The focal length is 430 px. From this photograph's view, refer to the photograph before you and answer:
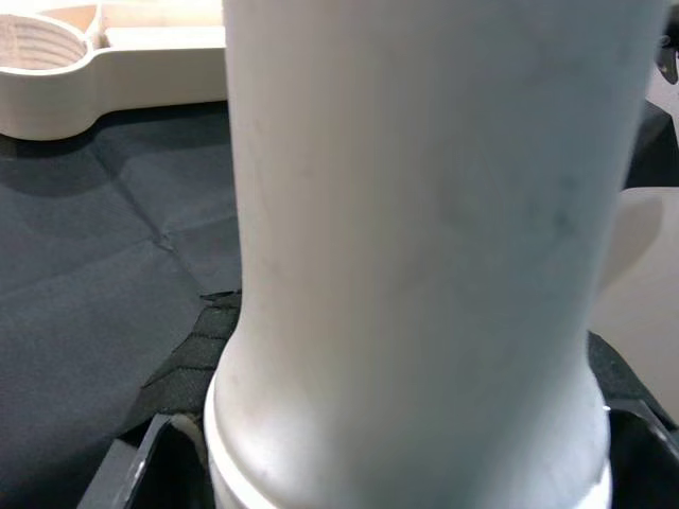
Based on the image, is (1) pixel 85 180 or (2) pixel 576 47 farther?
(1) pixel 85 180

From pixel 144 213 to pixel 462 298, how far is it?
0.173 meters

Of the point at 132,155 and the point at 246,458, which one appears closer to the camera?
the point at 246,458

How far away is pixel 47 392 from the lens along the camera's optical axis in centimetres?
13.2

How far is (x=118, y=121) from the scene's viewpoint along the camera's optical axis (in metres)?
0.229

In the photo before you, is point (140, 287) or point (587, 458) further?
point (140, 287)

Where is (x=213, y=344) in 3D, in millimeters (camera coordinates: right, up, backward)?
(-22, -15, -73)

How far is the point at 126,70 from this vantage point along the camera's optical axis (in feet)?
0.697

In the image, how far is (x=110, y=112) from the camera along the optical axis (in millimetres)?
233

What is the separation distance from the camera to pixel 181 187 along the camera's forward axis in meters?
0.208

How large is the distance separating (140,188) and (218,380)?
16.4 cm

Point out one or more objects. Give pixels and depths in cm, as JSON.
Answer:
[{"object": "tube", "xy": [424, 243], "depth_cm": 5.1}]

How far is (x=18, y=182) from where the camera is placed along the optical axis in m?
0.179

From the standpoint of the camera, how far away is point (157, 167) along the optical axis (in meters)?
0.213

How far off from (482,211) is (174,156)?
20.5 cm

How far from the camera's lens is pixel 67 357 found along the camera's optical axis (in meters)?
0.140

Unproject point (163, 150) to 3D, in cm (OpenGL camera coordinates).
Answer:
(-9.3, 5.4, -22.3)

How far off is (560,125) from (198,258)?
0.516 feet
